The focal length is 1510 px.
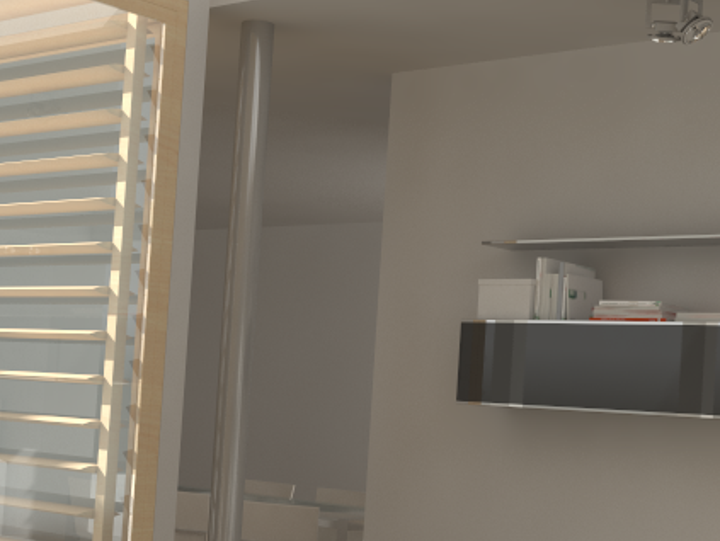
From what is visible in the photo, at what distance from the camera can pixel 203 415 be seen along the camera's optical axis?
40.1ft

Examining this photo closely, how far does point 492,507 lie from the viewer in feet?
18.8

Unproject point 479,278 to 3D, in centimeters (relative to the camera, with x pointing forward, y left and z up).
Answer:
(589, -46, -3)

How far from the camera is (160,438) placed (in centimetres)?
521

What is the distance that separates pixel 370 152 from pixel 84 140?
3.39 metres

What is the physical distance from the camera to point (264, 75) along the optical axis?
5.55 meters

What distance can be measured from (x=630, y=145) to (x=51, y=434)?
2.31m

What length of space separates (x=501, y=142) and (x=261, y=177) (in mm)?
991

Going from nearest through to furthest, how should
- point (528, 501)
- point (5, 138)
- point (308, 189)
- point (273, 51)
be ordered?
point (5, 138)
point (528, 501)
point (273, 51)
point (308, 189)

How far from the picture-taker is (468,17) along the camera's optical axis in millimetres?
5360

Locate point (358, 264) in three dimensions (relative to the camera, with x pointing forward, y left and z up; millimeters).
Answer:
(11320, 14, 42)

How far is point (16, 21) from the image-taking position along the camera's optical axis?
4.79 m

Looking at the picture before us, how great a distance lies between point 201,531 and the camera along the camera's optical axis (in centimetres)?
790

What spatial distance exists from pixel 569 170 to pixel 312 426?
607 cm

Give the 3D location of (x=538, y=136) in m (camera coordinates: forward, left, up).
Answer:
(5.79, -0.68, 0.50)

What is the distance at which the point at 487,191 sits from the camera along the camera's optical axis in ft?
19.4

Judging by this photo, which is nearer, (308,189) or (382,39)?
(382,39)

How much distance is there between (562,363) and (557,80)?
1.16m

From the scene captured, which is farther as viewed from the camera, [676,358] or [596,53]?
[596,53]

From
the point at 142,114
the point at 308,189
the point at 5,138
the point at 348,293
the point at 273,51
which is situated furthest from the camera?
the point at 348,293

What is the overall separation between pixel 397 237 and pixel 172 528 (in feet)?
5.29

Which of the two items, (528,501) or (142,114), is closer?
(142,114)

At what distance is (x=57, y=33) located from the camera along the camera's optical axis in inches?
193
